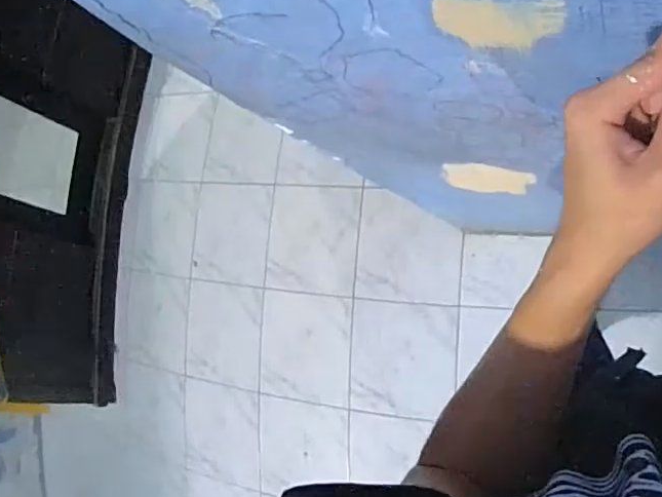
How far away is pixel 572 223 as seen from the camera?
12.09 inches

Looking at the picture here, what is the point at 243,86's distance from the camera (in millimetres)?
704

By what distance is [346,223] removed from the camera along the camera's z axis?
1867 mm

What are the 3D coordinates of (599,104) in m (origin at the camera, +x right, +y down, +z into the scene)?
(0.126, -0.069, 0.273)

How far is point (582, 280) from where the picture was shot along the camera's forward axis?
0.317 metres

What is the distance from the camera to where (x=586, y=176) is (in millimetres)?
282

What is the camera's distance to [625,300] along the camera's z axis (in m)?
1.407

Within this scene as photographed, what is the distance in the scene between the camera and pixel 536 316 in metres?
0.343

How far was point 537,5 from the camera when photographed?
1.356 ft

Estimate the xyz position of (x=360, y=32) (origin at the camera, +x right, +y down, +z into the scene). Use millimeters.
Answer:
(18, -178, 515)

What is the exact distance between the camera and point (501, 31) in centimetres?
46.4
